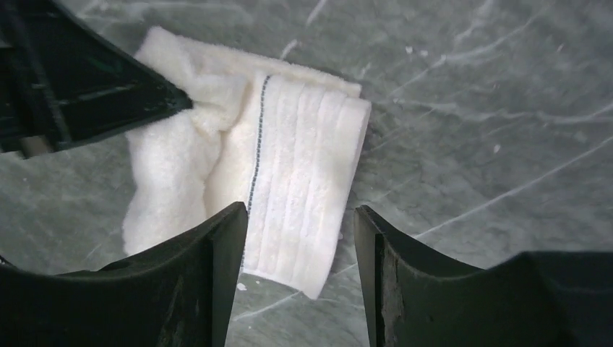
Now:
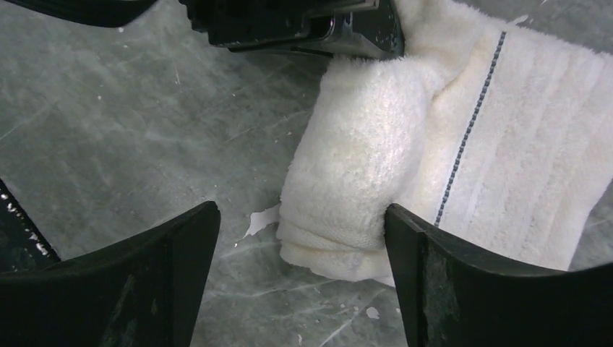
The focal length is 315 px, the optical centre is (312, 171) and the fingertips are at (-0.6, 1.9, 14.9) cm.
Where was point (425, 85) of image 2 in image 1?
[202, 131]
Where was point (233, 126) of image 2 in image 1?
[114, 179]
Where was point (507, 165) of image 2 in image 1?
[287, 178]
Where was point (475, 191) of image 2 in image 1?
[270, 199]
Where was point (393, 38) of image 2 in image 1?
[170, 100]
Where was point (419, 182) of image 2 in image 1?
[231, 197]
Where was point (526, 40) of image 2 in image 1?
[284, 81]
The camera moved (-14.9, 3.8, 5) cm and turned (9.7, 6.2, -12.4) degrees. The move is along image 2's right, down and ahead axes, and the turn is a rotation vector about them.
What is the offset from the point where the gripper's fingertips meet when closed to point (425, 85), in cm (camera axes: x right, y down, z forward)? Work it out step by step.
Same point in image 1: (202, 131)
Lens distortion: small
With the camera's turn undone = (202, 131) rotated by (-9.7, -6.2, 12.4) degrees = (170, 157)
Disparity in x = 170 - 425 = -255 px
Pixels from centre = 170 - 312 = -142 px
Depth = (focal length * move right - pixels from centre * move ahead) / disparity = (315 * (-14.9) - (-142) * 5) / (-255) = (-4693.5 - (-710)) / (-255) = -3983.5 / (-255) = 15.6 cm
Right of the camera = (x - centre x) * depth / focal length = (425 - 312) * 15.6 / 315 = 5.6 cm
Down from the camera = (y - centre y) * depth / focal length = (85 - 171) * 15.6 / 315 = -4.3 cm
Offset = (right, down, depth) - fingertips = (5.6, -4.3, 15.6) - (-0.6, 1.9, 14.9) = (6.2, -6.2, 0.7) cm
Is that point where the fingertips would close? no
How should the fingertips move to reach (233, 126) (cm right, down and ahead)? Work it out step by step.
Same point in image 1: (114, 179)
Lens distortion: small
With the camera's turn undone = (114, 179) rotated by (-9.7, -6.2, 12.4) degrees = (58, 185)
Disparity in x = 58 - 233 = -175 px
Pixels from centre = 58 - 312 = -254 px
Depth = (focal length * move right - pixels from centre * move ahead) / disparity = (315 * (-14.9) - (-254) * 5) / (-175) = (-4693.5 - (-1270)) / (-175) = -3423.5 / (-175) = 19.6 cm
Right of the camera = (x - centre x) * depth / focal length = (233 - 312) * 19.6 / 315 = -4.9 cm
Down from the camera = (y - centre y) * depth / focal length = (126 - 171) * 19.6 / 315 = -2.8 cm
Offset = (right, down, depth) - fingertips = (-4.9, -2.8, 19.6) - (-0.6, 1.9, 14.9) = (-4.3, -4.7, 4.7) cm
Is that point where the fingertips would close? no
